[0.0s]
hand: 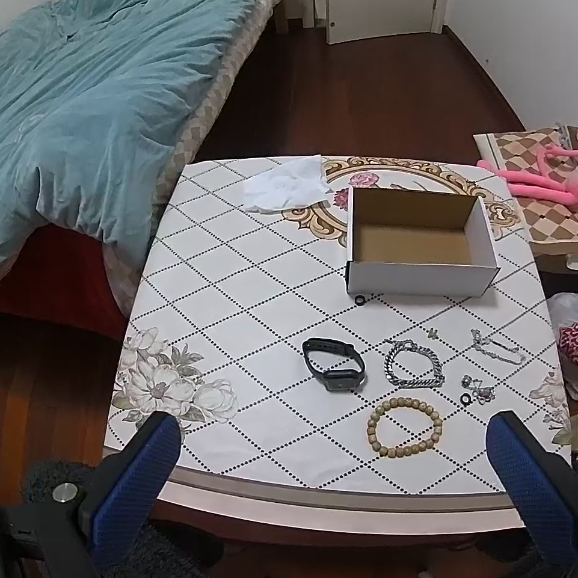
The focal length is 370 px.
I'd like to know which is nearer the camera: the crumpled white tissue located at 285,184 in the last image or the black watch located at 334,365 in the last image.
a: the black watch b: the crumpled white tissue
a
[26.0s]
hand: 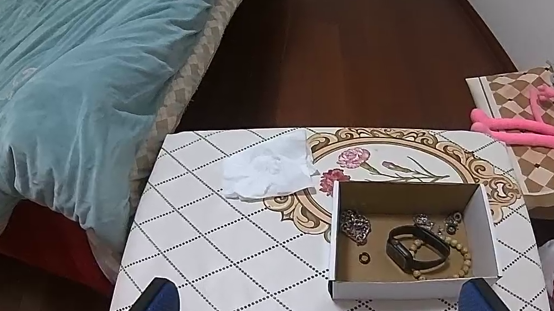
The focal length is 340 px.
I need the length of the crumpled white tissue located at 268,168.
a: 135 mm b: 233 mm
a
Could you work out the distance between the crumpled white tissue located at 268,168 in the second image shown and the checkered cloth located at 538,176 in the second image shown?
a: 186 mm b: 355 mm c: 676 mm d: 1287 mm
c
